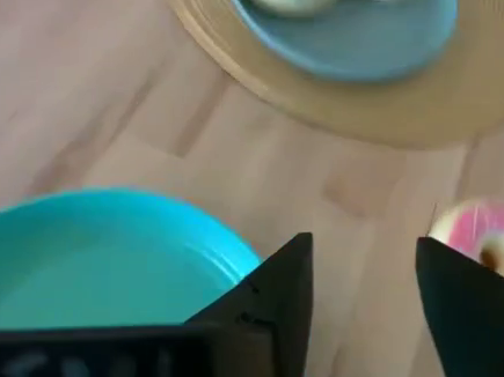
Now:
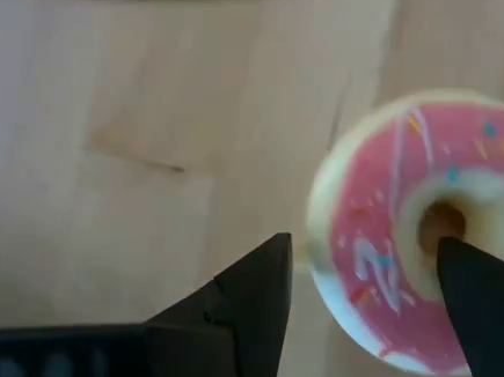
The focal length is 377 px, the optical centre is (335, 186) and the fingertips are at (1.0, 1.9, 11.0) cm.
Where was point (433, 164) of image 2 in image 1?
[489, 228]
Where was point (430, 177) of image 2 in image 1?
[490, 230]
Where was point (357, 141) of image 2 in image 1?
[456, 214]
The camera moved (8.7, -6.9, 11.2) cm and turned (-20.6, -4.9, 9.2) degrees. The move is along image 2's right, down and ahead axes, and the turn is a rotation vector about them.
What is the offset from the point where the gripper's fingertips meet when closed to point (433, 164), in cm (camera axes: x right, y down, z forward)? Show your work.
In image 1: (489, 228)
Lens distortion: small
With the camera's turn undone = (489, 228) rotated by (20.6, 4.9, -9.2) degrees = (529, 59)
Shift in y = 59 - 164 = -105 px
Pixels from centre = 59 - 186 = -127 px
Depth = (focal length * move down - pixels from centre * move ahead) / shift = (377 * (-6.9) - (-127) * 11.2) / (-105) = (-2601.3 - (-1422.4)) / (-105) = -1178.9 / (-105) = 11.2 cm
Right of the camera = (x - centre x) * depth / focal length = (433 - 335) * 11.2 / 377 = 2.9 cm
Down from the camera = (y - centre y) * depth / focal length = (164 - 186) * 11.2 / 377 = -0.7 cm
From the fingertips = (right, down, depth) - fingertips = (2.9, -0.7, 11.2) - (1.0, 1.9, 11.0) = (1.9, -2.6, 0.2) cm
Between the fingers? no
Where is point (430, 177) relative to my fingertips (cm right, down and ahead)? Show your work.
In image 1: (490, 230)
Lens distortion: small
With the camera's turn undone = (490, 230) rotated by (20.6, 4.9, -9.2) degrees = (530, 61)
Shift in y = 61 - 177 = -116 px
Pixels from centre = 61 - 186 = -125 px
Depth = (focal length * move down - pixels from centre * move ahead) / shift = (377 * (-6.9) - (-125) * 11.2) / (-116) = (-2601.3 - (-1400)) / (-116) = -1201.3 / (-116) = 10.4 cm
Right of the camera = (x - centre x) * depth / focal length = (430 - 335) * 10.4 / 377 = 2.6 cm
Down from the camera = (y - centre y) * depth / focal length = (177 - 186) * 10.4 / 377 = -0.2 cm
From the fingertips = (right, down, depth) - fingertips = (2.6, -0.2, 10.4) - (1.0, 1.9, 11.0) = (1.6, -2.1, -0.6) cm
Between the fingers? no
